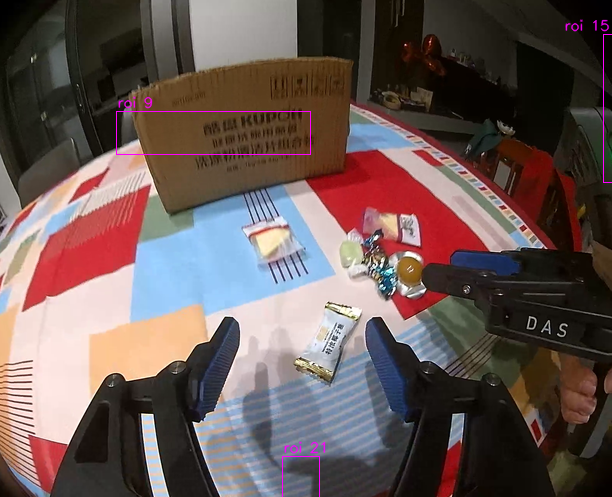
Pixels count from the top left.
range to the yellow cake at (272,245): 20.7 centimeters.
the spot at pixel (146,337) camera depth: 15.0 centimeters.
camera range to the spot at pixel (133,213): 26.2 centimeters.
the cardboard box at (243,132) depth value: 21.8 centimeters.
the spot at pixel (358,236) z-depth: 22.0 centimeters.
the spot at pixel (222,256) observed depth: 20.9 centimeters.
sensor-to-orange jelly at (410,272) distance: 18.3 centimeters.
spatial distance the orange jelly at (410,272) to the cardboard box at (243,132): 20.6 centimeters.
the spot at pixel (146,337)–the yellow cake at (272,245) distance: 13.6 centimeters.
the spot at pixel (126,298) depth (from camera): 17.4 centimeters.
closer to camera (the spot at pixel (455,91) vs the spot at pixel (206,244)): The spot at pixel (206,244).
